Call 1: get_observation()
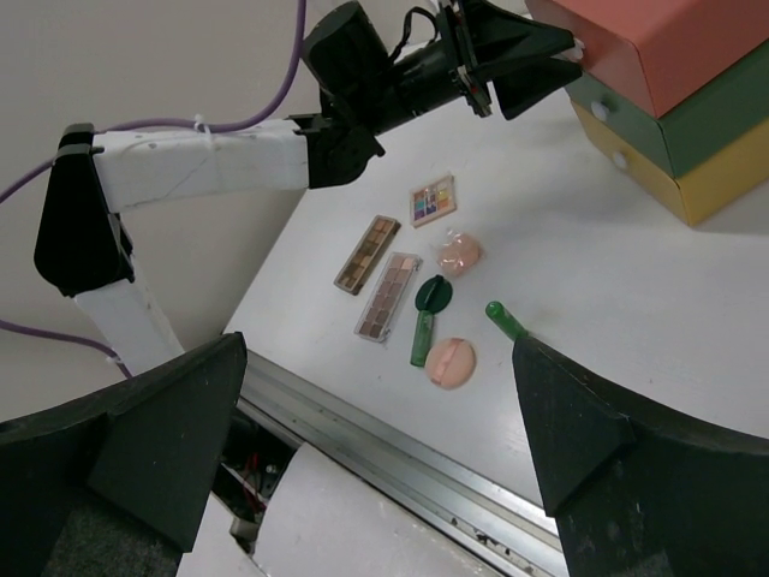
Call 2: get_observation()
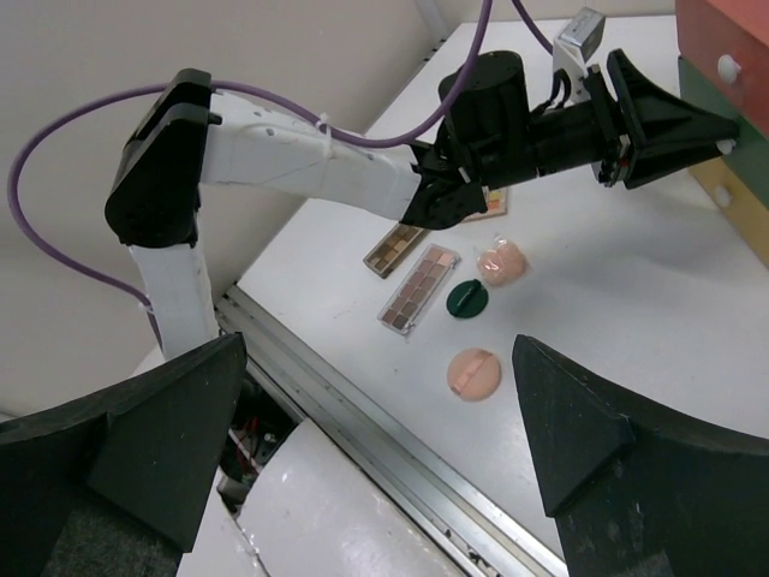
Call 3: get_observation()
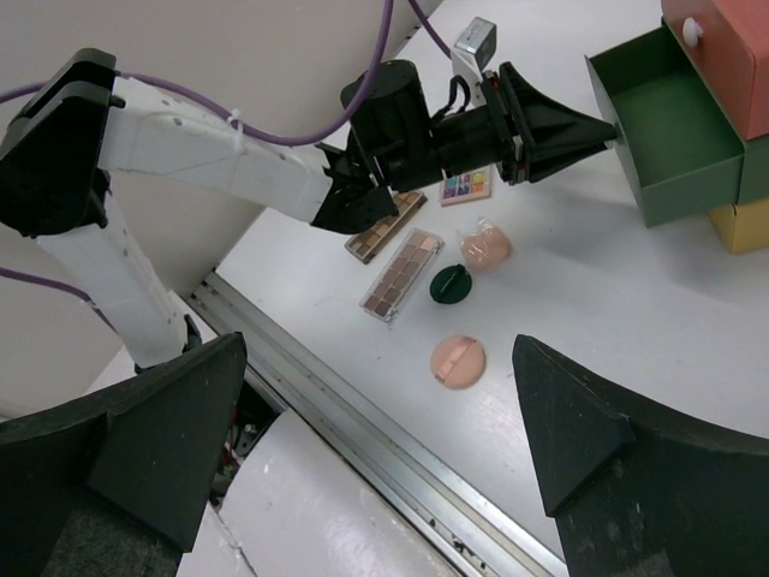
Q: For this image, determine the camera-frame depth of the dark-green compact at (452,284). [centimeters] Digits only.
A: 56.0
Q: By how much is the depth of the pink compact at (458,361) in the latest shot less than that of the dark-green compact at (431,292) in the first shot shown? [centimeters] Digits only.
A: 9.0
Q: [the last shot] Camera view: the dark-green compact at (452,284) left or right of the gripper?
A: right
